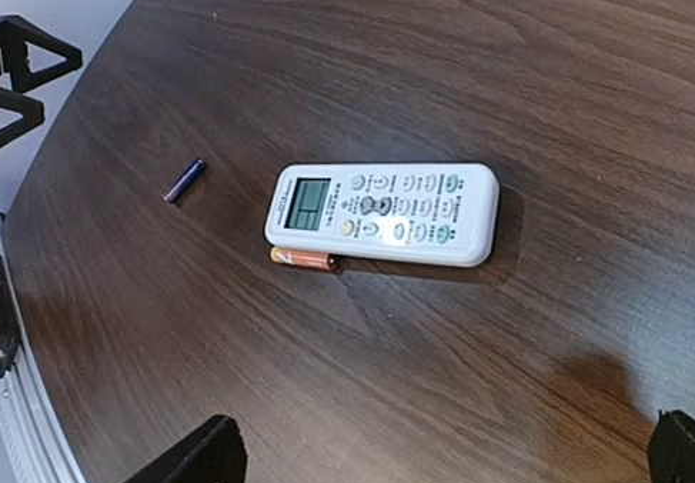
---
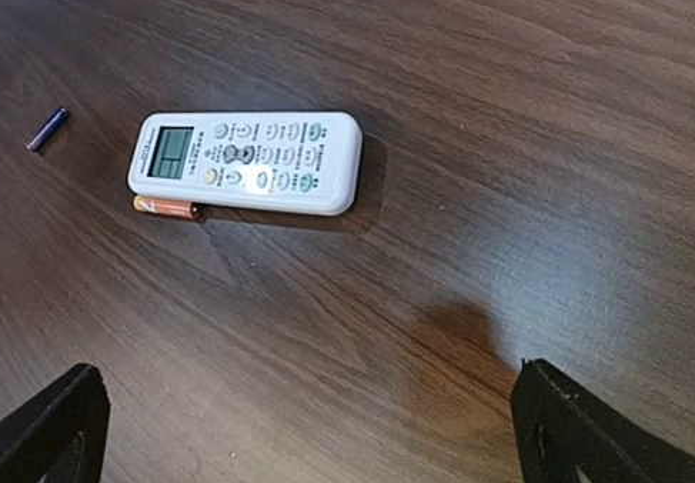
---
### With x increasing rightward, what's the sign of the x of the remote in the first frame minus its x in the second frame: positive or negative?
positive

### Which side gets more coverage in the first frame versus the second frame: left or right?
left

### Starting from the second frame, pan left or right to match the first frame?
left

